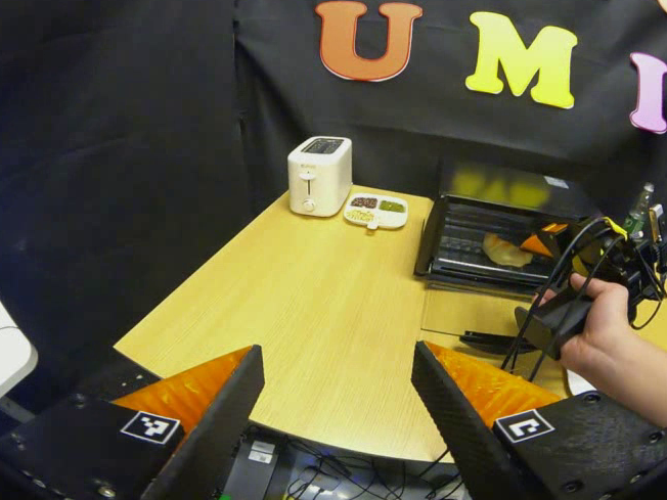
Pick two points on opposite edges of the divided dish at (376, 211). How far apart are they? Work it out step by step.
Actual size: about 14.8 cm
Opposite edges: (342, 211), (406, 211)
Size in pixels = 406 - 342 = 64 px
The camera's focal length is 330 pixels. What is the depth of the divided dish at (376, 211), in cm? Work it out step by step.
Depth = focal length * actual size / size in pixels = 330 * 14.8 / 64 = 76.3 cm
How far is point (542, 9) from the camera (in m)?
0.62
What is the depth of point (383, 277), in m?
0.55
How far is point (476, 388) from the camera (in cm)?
9.6
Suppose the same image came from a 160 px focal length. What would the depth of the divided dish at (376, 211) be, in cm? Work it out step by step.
Depth = focal length * actual size / size in pixels = 160 * 14.8 / 64 = 37.0 cm
